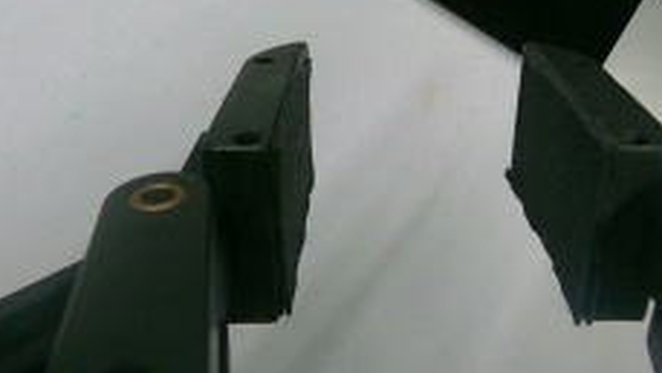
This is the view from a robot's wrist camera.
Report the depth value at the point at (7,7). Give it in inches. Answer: Close to 6.6 in.
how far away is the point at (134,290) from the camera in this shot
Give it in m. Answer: I'd say 0.064 m.
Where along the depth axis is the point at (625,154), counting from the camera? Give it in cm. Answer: 7.6 cm.
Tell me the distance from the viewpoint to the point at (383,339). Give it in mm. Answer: It's 145 mm away.
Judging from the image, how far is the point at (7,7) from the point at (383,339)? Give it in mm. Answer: Best guess: 129 mm.
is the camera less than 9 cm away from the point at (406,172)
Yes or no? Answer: no
